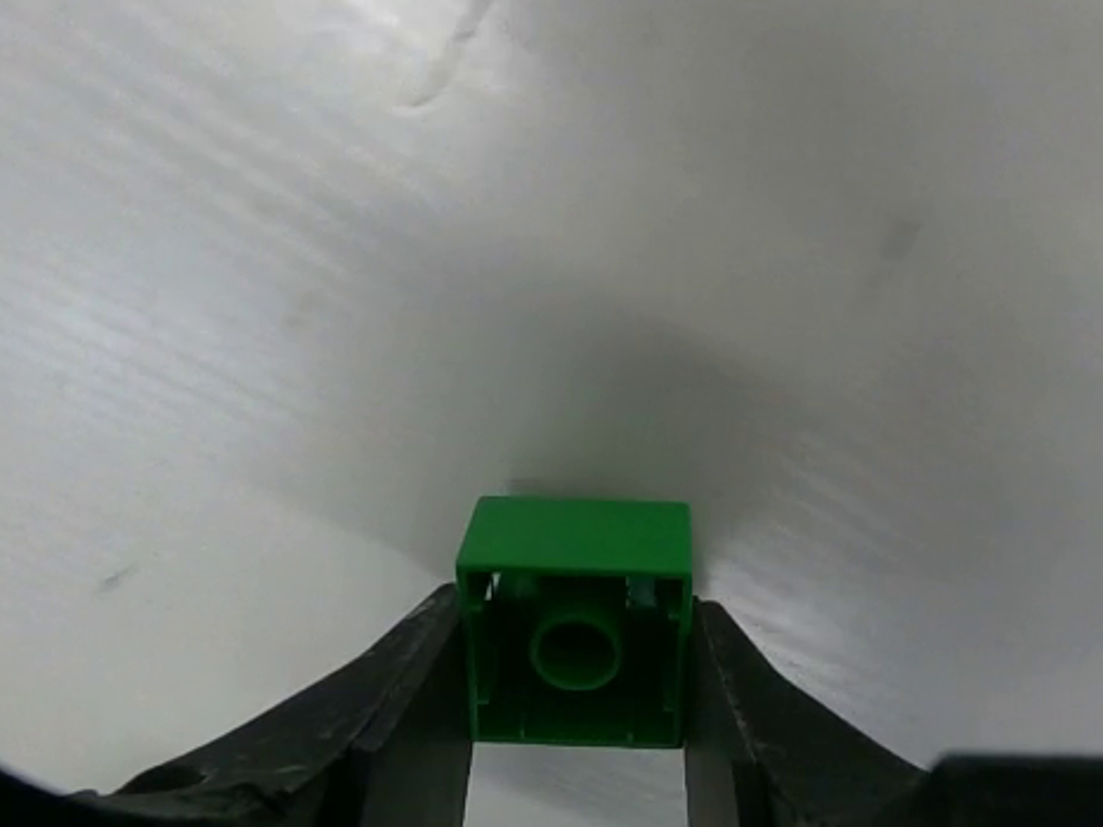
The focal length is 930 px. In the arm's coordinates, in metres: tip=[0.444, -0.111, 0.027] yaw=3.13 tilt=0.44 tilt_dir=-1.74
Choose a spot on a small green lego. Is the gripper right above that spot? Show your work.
Small green lego: pixel (575, 554)
Where the gripper would land: (578, 613)
Offset right in the picture ≈ 0.000 m
Offset up in the picture ≈ 0.018 m
Picture right, in the arm's axes = (cos(yaw), sin(yaw)) = (cos(3.13), sin(3.13)) = (-1.000, 0.012)
Picture up, in the arm's axes = (-sin(yaw), cos(yaw)) = (-0.012, -1.000)
Move = offset right × picture right + offset up × picture up = 0.000 × (-1.000, 0.012) + 0.018 × (-0.012, -1.000) = (0.000, -0.018) m
Goal = tip + move = (0.444, -0.111) + (0.000, -0.018) = (0.444, -0.129) m
Length of the move = √(0.000² + (-0.018)²) = 0.018 m
Lined up (within 0.02 m)? 0.018 < 0.02, so yes
